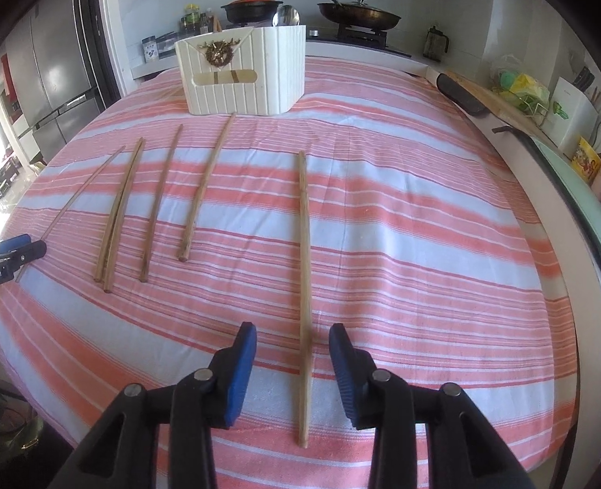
Depth of pixel column 239, row 244 from the viewer in inches?
around 6.4 inches
What distance is pixel column 418, row 136 from the camera at in inches?
around 10.7 inches
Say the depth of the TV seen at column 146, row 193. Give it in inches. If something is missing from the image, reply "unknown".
unknown
At which pixel can you see a striped cloth, and how far away, in inches? If something is missing from the image, reply "unknown".
column 414, row 228, 6.9 inches
